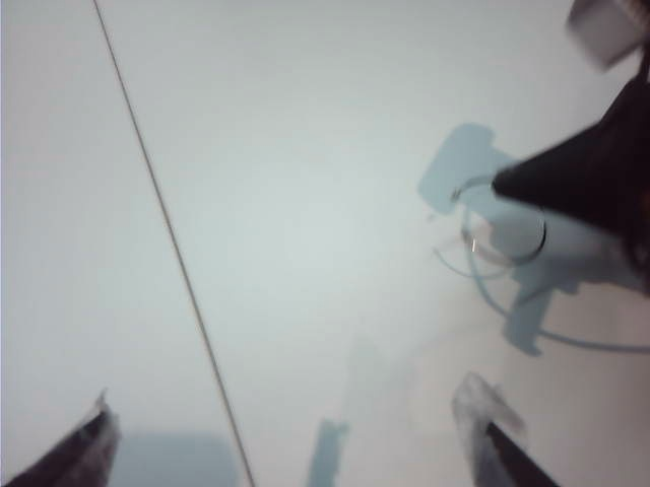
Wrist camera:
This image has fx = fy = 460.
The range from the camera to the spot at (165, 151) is 29.7 centimetres.
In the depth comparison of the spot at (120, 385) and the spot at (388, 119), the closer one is the spot at (120, 385).
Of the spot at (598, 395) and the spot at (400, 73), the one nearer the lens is the spot at (598, 395).
